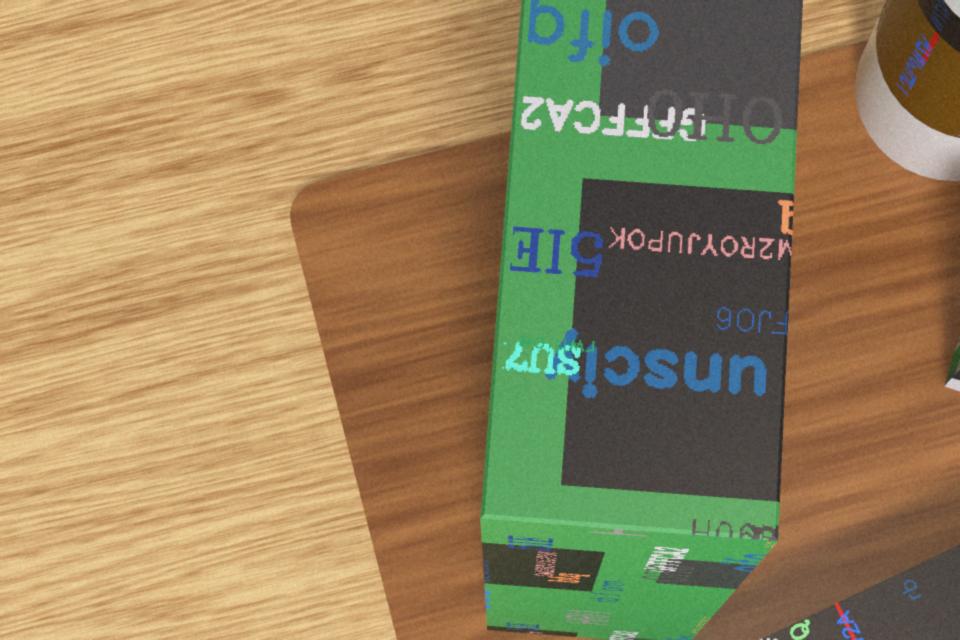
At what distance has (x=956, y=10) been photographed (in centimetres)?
57.5

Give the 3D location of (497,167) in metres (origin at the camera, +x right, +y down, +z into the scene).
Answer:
(0.006, -0.048, 0.688)

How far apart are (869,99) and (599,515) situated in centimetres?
27.8

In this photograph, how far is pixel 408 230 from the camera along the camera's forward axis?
684mm

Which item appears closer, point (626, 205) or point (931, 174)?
point (626, 205)

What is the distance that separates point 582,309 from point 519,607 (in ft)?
0.529

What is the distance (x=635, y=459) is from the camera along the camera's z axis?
0.440 metres

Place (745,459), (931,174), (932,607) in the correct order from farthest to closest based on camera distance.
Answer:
(931,174) → (932,607) → (745,459)

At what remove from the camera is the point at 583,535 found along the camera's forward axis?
0.450 meters

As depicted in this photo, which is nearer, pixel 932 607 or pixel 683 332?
pixel 683 332

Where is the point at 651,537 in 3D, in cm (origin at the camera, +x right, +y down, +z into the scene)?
(3.5, 4.4, 44.5)

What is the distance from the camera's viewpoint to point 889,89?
65.2cm

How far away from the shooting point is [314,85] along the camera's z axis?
27.45 inches

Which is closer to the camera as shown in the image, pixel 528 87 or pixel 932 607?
pixel 528 87

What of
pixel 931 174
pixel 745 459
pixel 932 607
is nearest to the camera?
pixel 745 459

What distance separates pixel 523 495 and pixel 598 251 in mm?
53

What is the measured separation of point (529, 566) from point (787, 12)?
140mm

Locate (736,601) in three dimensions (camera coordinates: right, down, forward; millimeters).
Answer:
(77, 84, 655)

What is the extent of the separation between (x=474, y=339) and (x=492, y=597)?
125mm

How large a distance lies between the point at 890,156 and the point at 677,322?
26.1cm

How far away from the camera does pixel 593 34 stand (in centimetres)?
46.2

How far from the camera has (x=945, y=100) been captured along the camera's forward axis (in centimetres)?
62.5

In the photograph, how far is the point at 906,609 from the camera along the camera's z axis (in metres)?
0.637
